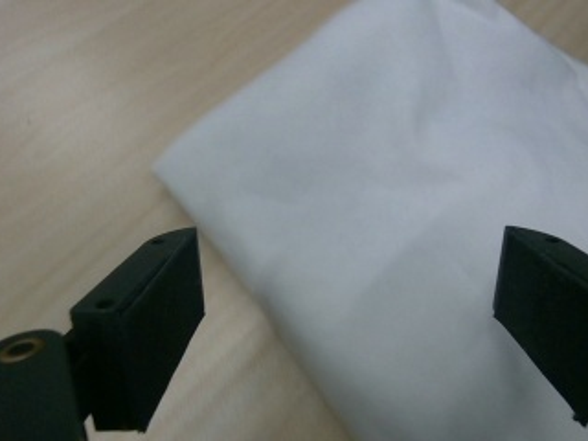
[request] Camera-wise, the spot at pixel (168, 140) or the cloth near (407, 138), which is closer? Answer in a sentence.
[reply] Measured from the camera, the closer of the spot at pixel (168, 140) and the cloth near (407, 138) is the cloth near (407, 138).
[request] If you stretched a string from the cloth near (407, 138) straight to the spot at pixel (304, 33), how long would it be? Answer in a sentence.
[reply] The Euclidean distance from the cloth near (407, 138) to the spot at pixel (304, 33) measures 4 inches.
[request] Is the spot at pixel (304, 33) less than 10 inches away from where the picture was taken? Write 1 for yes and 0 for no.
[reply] 1
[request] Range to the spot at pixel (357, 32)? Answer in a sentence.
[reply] From where the picture was taken, the spot at pixel (357, 32) is about 6 inches away.
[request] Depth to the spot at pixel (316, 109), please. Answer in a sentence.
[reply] In this image, the depth of the spot at pixel (316, 109) is roughly 5 inches.
